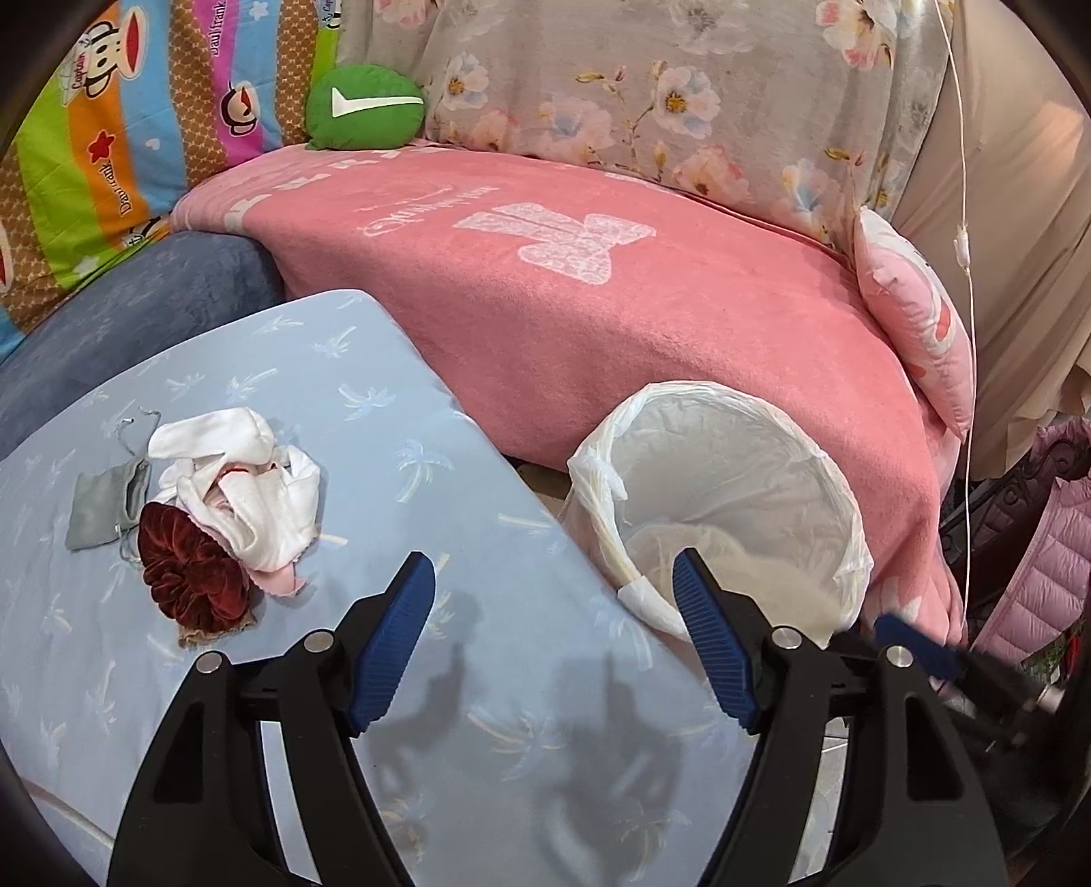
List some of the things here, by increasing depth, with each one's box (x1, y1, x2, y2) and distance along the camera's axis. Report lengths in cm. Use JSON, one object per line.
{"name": "white cloth", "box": [148, 407, 320, 572], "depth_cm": 19.5}
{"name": "pink blanket", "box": [173, 146, 961, 639], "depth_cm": 39.5}
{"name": "trash bin with white liner", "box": [561, 381, 873, 646], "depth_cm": 41.1}

